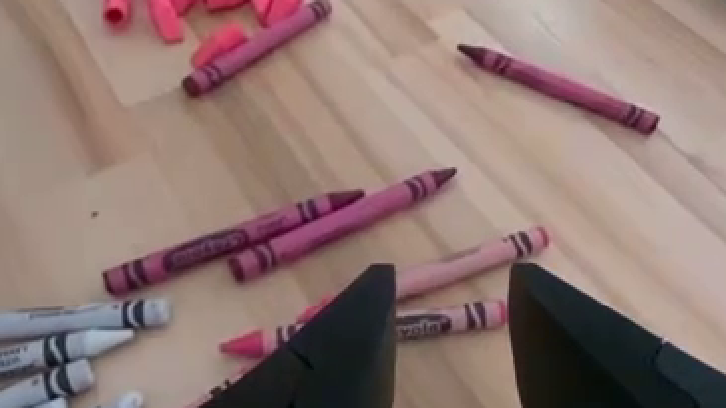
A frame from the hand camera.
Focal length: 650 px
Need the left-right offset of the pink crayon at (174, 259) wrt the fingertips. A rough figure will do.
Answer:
About 8 centimeters left.
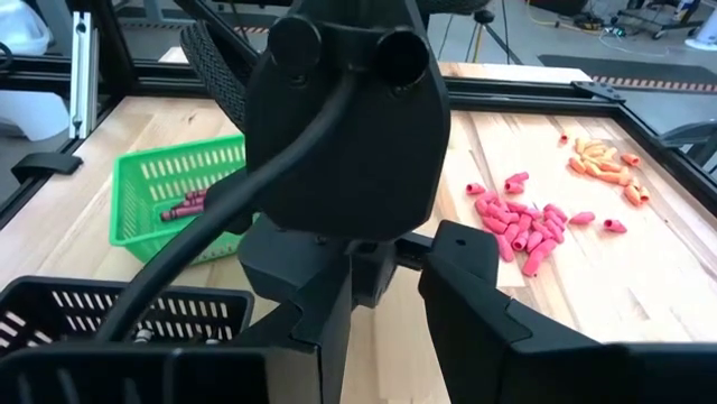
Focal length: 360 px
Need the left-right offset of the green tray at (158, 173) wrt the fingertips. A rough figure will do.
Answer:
About 20 centimeters left.
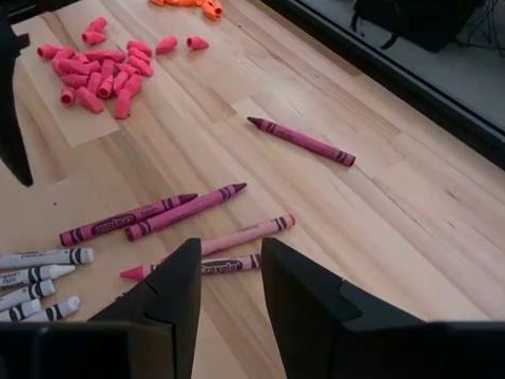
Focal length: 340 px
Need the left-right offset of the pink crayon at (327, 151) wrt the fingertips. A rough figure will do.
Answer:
About 9 centimeters right.
